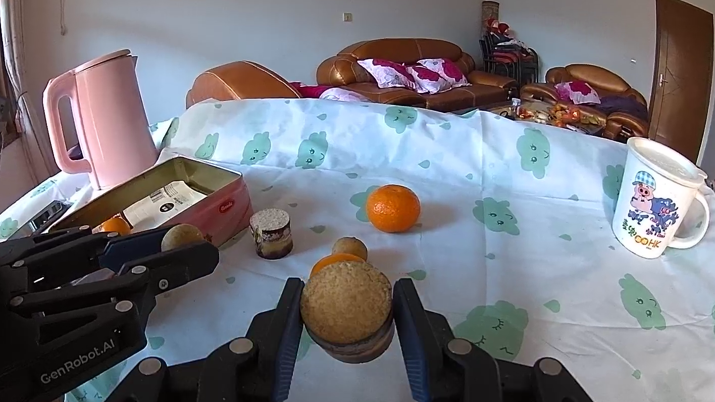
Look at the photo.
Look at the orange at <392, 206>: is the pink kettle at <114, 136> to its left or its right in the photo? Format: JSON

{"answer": "left"}

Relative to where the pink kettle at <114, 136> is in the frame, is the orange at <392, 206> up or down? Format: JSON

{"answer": "down"}

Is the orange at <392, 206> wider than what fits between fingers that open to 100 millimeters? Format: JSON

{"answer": false}

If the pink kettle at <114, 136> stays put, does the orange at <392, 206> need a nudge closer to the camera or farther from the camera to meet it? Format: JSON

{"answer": "farther"}

